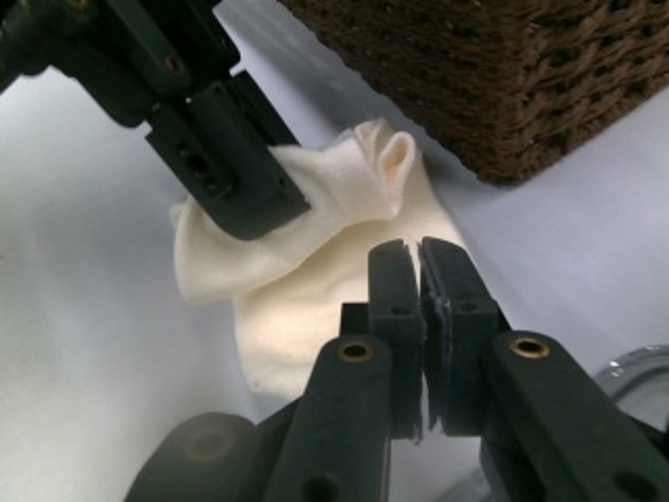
(1) What's the camera depth reading for the surface at (x=274, y=111)? Measure in cm. Use a full sentence.
Solution: From where the picture was taken, the surface at (x=274, y=111) is about 12.9 centimeters away.
(2) What distance separates the surface at (x=460, y=477) from the camera? Measure in cm. Use a full sentence.
Solution: Seen from the camera, the surface at (x=460, y=477) lies at a depth of 12.1 centimeters.
(3) What depth does the camera see the surface at (x=116, y=287) at? Measure in cm. Use a full sentence.
Solution: Relative to the camera, the surface at (x=116, y=287) sits at a depth of 18.5 centimeters.
